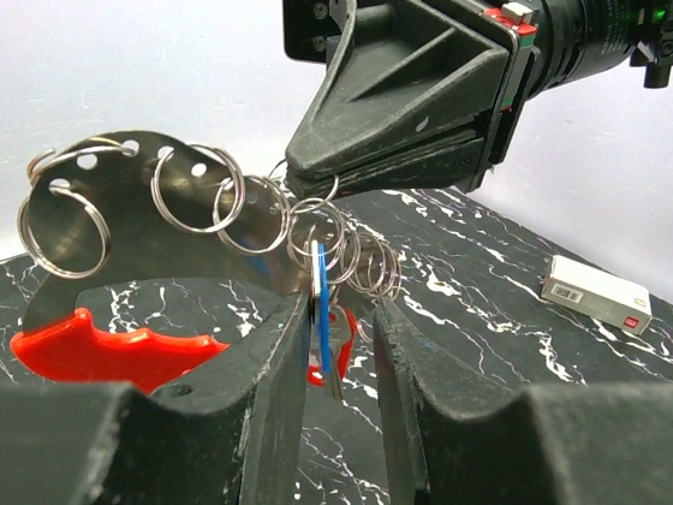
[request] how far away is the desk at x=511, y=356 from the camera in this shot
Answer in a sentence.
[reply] That's 46.6 cm.
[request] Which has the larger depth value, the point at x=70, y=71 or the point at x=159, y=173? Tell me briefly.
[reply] Probably the point at x=70, y=71.
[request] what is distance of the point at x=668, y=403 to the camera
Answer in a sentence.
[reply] Its depth is about 3.3 cm.
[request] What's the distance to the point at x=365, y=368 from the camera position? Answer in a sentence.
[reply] The point at x=365, y=368 sits about 42.4 cm away.
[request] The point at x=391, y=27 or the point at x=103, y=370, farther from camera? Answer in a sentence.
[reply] I'd go with the point at x=391, y=27.
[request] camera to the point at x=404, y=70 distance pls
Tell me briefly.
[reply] About 16.5 cm.
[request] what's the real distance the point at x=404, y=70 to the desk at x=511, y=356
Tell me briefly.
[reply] Somewhere around 37.7 cm.
